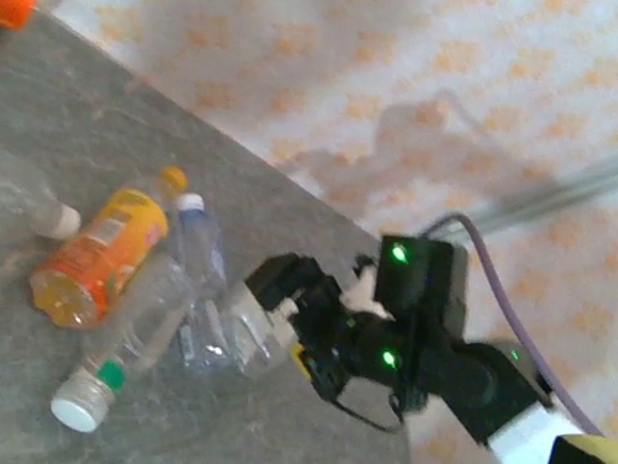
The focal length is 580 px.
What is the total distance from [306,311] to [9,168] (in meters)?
0.278

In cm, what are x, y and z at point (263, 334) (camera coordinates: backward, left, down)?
(-59.1, 4.8, 10.7)

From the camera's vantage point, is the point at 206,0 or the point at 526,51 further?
the point at 526,51

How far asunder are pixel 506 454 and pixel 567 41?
19.16 inches

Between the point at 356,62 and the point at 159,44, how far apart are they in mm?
225

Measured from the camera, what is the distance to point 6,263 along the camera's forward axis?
0.437 metres

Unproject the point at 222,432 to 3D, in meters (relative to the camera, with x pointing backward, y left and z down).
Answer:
(-0.567, 0.088, 0.203)

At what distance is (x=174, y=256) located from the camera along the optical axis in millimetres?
564

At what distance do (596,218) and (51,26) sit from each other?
782 millimetres

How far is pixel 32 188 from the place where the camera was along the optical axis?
1.384 ft

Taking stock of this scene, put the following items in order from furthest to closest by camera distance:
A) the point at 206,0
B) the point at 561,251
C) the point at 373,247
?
1. the point at 373,247
2. the point at 561,251
3. the point at 206,0

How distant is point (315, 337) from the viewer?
1.720ft

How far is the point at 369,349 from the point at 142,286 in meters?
0.198

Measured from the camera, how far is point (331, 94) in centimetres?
72.1

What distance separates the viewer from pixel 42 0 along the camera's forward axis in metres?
0.560

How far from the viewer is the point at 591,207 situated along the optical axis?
90.0cm

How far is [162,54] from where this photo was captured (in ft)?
2.097

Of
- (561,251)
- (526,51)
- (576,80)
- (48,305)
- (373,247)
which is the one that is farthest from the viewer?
(373,247)

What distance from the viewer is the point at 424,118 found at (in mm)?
775

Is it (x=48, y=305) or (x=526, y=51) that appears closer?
(x=48, y=305)

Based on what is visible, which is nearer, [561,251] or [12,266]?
[12,266]

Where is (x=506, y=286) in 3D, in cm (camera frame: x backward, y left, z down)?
(-93.1, -30.8, 8.7)

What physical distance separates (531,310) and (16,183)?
0.750 meters
